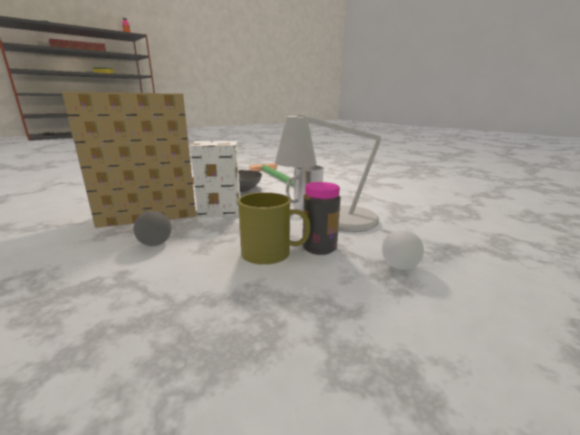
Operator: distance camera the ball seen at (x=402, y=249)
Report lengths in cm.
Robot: About 48.1 cm.
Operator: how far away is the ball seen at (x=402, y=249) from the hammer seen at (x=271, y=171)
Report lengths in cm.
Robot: About 70.7 cm.
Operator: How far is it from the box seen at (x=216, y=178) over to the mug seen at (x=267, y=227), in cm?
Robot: About 26.3 cm.
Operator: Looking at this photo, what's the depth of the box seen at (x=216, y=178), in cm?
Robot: About 70.2 cm.
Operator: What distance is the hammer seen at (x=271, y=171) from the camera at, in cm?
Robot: About 110.8 cm.
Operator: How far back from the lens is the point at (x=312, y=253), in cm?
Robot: About 56.1 cm.
